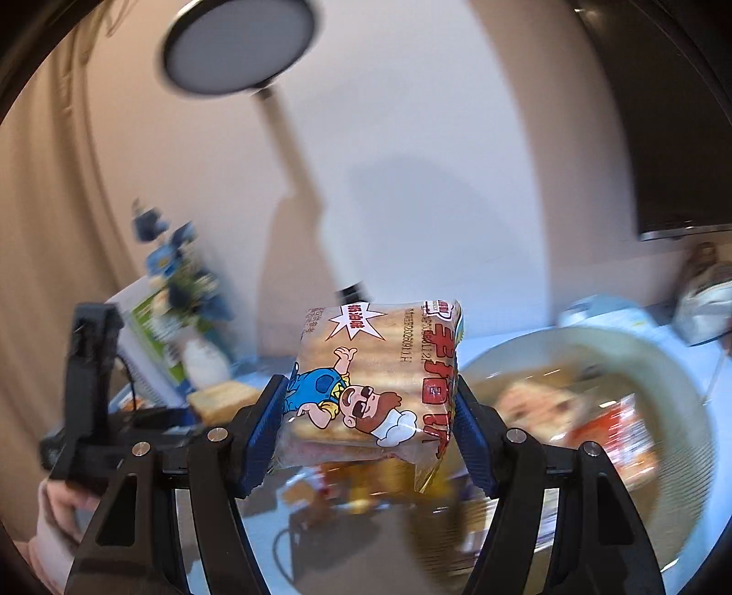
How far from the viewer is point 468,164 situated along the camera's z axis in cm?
28.5

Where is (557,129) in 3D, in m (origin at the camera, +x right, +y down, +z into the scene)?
(0.222, -0.203, 0.220)

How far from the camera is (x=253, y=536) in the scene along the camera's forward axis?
8.44 inches

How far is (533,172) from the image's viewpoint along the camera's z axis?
0.854 ft

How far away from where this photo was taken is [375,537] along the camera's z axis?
191 millimetres

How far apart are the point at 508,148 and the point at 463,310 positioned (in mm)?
228

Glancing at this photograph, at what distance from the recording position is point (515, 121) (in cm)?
23.6

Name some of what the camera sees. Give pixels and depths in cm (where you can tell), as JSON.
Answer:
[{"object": "dark cabinet", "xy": [677, 115]}, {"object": "round pale-green basket", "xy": [590, 348], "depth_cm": 21.0}]

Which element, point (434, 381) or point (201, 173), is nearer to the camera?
point (434, 381)

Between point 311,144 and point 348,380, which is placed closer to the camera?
point 348,380

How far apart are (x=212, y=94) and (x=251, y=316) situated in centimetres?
44.1

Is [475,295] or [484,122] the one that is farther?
[475,295]

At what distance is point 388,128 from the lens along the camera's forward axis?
0.955ft

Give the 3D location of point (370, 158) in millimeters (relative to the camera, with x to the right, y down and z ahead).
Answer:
(8, -185, 320)

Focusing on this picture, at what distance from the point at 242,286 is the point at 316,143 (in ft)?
1.03

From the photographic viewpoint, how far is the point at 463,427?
0.297 feet

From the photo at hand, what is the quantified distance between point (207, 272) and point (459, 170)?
1.697 ft

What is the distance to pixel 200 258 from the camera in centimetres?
52.3
